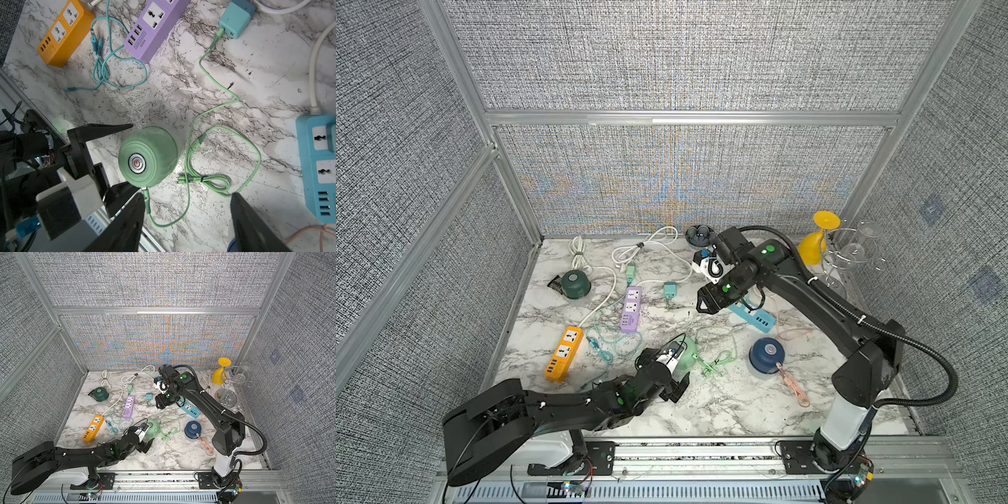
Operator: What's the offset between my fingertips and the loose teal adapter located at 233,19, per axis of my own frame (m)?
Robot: 0.074m to the right / 0.126m up / 0.219m forward
